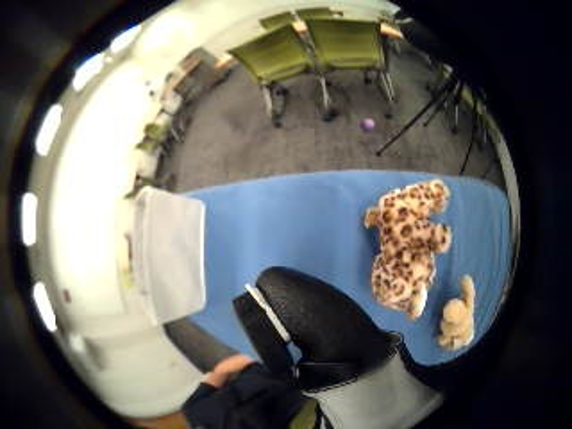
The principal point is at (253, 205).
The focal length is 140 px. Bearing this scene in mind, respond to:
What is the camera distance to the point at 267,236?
0.900 ft

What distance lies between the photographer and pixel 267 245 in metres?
0.271

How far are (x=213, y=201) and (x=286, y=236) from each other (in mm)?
228

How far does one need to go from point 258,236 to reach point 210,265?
0.581 ft

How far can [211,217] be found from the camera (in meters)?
0.374

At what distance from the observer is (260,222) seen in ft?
0.947

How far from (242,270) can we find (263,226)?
116 mm

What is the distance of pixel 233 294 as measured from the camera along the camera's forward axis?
29.7 cm

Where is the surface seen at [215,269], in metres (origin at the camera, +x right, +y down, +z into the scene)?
(-0.103, 0.170, 0.340)

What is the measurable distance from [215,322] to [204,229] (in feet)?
0.927

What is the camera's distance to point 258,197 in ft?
0.991

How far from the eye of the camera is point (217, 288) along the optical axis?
12.87 inches

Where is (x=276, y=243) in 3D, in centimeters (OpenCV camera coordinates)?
(4.3, 7.5, 26.1)

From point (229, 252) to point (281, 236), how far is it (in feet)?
0.454

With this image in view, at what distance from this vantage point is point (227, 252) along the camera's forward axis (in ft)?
1.062

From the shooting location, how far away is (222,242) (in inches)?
13.33

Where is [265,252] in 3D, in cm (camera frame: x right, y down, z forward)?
(2.3, 9.6, 27.1)

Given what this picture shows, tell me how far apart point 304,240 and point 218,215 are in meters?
0.224
